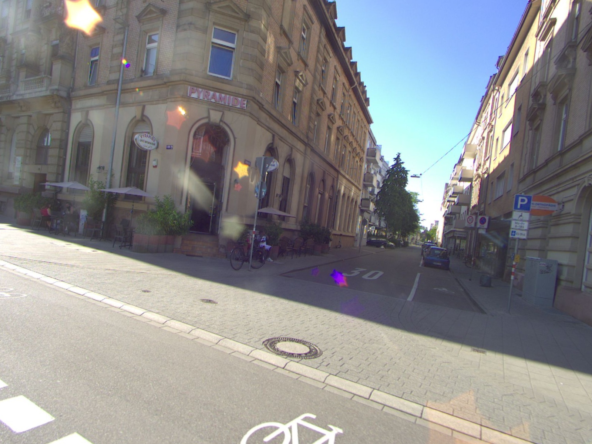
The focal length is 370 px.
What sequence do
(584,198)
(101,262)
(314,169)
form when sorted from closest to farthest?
(101,262), (584,198), (314,169)

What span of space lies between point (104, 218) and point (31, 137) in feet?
28.8

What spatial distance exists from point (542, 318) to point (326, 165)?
709 inches

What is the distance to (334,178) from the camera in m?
28.8

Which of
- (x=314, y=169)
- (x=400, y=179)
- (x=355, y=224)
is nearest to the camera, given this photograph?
(x=314, y=169)

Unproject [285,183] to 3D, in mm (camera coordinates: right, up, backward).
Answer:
(-621, 2029, -20176)

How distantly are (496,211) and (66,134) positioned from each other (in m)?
26.3

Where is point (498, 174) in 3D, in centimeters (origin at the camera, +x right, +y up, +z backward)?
(1419, 323, -2669)

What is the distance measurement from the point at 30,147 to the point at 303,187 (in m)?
15.2

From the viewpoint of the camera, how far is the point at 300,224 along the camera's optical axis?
865 inches

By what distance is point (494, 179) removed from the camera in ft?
91.6

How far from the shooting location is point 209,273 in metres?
10.4

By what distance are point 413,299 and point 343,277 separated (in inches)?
132

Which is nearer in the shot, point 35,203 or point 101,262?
point 101,262

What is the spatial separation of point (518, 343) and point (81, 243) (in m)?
13.3

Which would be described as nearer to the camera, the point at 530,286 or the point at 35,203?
the point at 530,286

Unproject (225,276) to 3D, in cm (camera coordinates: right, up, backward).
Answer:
(-204, -151, -1039)

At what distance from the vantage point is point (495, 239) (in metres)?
24.3

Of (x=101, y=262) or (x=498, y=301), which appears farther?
(x=498, y=301)

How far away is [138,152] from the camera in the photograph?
15172 millimetres

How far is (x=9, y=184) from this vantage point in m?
20.4

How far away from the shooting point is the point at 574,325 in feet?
30.7

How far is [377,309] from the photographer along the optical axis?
336 inches
